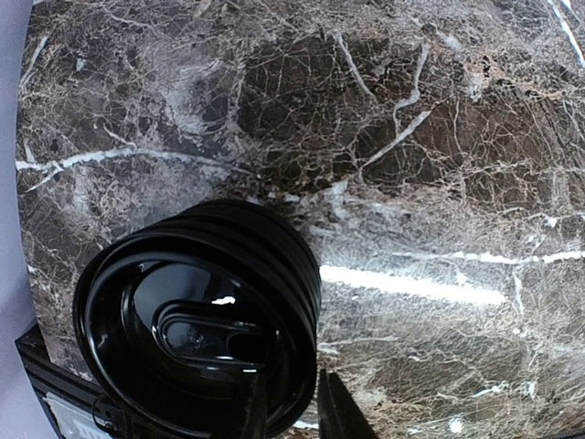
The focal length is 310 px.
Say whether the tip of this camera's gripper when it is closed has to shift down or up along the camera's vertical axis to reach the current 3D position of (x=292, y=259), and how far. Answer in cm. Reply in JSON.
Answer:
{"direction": "up", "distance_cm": 3.9}

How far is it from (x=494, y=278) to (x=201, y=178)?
179mm

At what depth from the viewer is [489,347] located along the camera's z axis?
0.563ft

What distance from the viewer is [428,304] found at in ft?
0.545

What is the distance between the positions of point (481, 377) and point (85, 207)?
0.298m

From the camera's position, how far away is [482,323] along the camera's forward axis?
167mm

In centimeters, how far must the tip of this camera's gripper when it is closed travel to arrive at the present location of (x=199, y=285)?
4.9

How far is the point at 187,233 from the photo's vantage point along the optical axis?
0.088 m

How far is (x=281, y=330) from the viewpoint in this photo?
0.090m

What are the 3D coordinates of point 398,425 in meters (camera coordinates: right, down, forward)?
(0.090, 0.161, 0.199)

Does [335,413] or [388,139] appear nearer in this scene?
[335,413]

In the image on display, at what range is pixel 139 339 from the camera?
119 millimetres

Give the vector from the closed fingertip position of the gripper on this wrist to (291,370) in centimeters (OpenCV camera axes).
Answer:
(0.0, -0.5, 0.3)

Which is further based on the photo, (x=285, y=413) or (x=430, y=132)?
(x=430, y=132)

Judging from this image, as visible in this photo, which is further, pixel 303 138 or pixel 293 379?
pixel 303 138

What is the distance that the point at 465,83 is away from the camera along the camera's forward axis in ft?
0.428

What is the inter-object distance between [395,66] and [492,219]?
0.320 ft

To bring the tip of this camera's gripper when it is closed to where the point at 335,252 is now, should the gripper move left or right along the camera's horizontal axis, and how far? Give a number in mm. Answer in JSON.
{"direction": "right", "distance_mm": 24}

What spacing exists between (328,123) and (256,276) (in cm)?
9.0

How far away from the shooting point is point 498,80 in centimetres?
12.7

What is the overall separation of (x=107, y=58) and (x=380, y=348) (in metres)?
0.239

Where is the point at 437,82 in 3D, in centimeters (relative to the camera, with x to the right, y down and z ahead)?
(7.5, -6.8, 13.3)

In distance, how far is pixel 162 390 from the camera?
11.6 cm

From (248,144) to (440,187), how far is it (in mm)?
100

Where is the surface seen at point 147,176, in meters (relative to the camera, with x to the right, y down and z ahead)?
(-0.076, -0.025, 0.162)

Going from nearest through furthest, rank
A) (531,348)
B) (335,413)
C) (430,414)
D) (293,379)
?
1. (335,413)
2. (293,379)
3. (531,348)
4. (430,414)

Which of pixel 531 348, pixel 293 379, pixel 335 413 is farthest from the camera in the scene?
pixel 531 348
